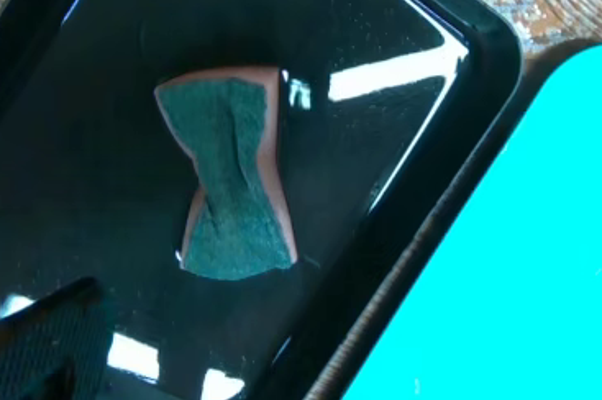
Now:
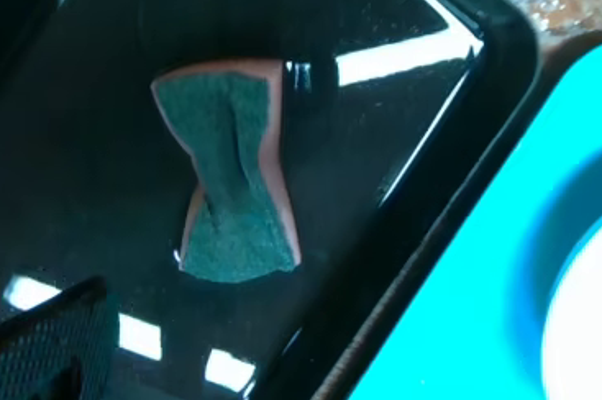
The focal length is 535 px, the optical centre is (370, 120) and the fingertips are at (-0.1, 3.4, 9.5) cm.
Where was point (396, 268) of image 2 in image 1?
[388, 264]
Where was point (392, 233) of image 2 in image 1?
[384, 233]
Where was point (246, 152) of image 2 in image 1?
[244, 155]
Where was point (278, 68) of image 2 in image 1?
[274, 74]
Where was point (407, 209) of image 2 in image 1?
[398, 210]
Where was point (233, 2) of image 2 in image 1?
[233, 14]
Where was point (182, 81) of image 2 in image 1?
[185, 86]
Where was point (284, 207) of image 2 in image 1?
[281, 208]
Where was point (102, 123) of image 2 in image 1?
[107, 129]
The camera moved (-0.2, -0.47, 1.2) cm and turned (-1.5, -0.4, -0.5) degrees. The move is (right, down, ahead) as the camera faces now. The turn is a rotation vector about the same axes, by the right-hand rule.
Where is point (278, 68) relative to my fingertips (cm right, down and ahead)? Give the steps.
In image 1: (274, 74)
Lens distortion: small
Without the rotation = (274, 74) rotated by (1.5, 0.4, 0.5) degrees = (278, 59)
Disparity in y = 59 - 68 = -9 px, too small to triangulate
Estimated depth ≈ 23.3 cm
Right of the camera = (x - centre x) × depth / focal length = (278 - 370) × 23.3 / 535 = -4.0 cm
Down from the camera = (y - centre y) × depth / focal length = (68 - 120) × 23.3 / 535 = -2.3 cm
Offset = (right, down, depth) - fingertips = (-4.0, -2.3, 23.3) - (-0.1, 3.4, 9.5) = (-3.9, -5.7, 13.8) cm
Between the fingers? no
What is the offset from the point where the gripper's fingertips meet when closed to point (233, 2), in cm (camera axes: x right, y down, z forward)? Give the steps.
In image 1: (233, 14)
Lens distortion: small
Without the rotation = (233, 14) rotated by (1.5, 0.4, 0.5) degrees = (237, -2)
Disparity in x = 237 - 233 = 4 px, too small to triangulate
Estimated depth ≈ 22.9 cm
Right of the camera = (x - centre x) × depth / focal length = (233 - 370) × 22.9 / 535 = -5.9 cm
Down from the camera = (y - centre y) × depth / focal length = (2 - 120) × 22.9 / 535 = -5.1 cm
Offset = (right, down, depth) - fingertips = (-5.9, -5.1, 22.9) - (-0.1, 3.4, 9.5) = (-5.8, -8.5, 13.4) cm
Between the fingers? no
